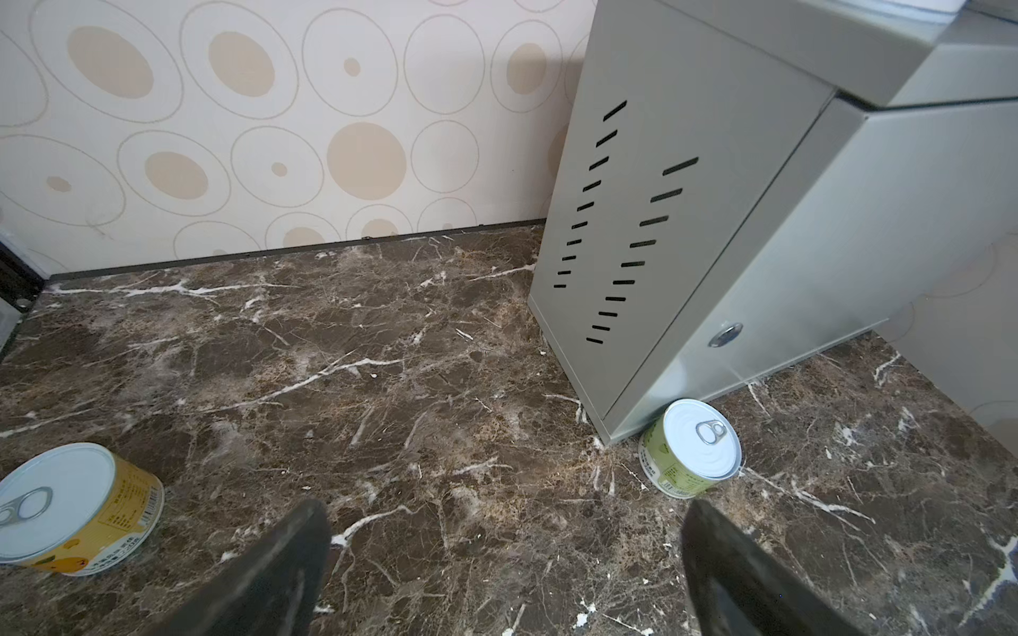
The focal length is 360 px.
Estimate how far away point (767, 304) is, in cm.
26.4
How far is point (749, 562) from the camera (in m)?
0.070
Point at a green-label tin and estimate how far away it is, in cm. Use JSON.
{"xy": [691, 451], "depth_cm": 33.7}
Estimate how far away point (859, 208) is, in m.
0.203
